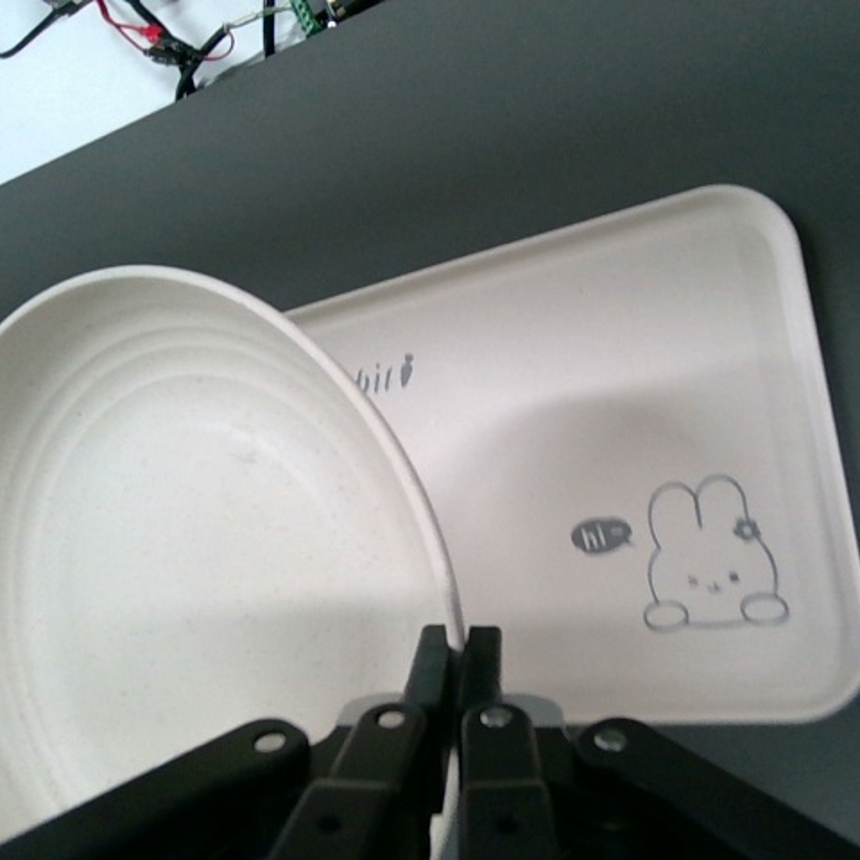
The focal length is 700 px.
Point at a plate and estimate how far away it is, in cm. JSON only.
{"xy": [146, 576], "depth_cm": 19.4}
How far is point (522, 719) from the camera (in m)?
0.119
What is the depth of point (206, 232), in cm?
41.8
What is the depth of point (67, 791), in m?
0.198
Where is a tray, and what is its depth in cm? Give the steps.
Location: (631, 411)
Edge pixels: (534, 241), (675, 722)
Apparent size = sqrt((675 - 534)**2 + (722 - 241)**2) = 501 px
Physical size ~ 22.5 cm
Distance from the camera = focal length * physical size / apparent size = 700 * 22.5 / 501 = 31.4 cm
